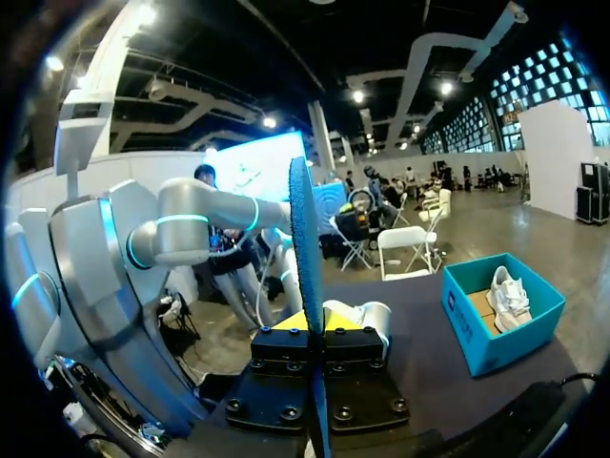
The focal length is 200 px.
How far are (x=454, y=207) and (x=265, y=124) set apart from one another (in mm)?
6182

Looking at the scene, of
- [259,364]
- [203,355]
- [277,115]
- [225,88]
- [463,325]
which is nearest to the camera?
[259,364]

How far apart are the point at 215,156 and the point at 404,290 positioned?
1980mm

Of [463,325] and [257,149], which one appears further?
[257,149]

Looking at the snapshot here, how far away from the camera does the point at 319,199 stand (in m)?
3.26

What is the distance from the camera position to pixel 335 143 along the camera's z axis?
6.30 m

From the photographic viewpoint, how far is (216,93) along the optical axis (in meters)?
3.51

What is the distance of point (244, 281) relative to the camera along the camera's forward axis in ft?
5.18

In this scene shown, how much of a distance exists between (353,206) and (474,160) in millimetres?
5839

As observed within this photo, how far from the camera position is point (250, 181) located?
5.946 ft

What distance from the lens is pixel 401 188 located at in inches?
228.22

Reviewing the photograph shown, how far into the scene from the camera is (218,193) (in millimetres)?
424

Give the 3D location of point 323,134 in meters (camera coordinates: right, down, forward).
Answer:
(0.154, -3.052, 5.562)

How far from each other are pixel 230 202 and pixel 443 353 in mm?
684

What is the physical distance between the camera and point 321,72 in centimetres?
414.1

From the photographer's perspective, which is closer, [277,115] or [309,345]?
[309,345]

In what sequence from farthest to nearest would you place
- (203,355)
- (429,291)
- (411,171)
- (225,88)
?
1. (411,171)
2. (225,88)
3. (203,355)
4. (429,291)

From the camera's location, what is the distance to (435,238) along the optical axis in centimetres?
224.0

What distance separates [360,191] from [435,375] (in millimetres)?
3079

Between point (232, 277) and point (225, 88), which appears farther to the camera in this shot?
point (225, 88)

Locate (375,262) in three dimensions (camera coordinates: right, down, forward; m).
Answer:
(0.869, 0.433, 2.985)

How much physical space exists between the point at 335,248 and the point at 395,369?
116.54 inches

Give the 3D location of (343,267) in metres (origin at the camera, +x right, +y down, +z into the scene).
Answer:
(0.381, 0.500, 3.014)
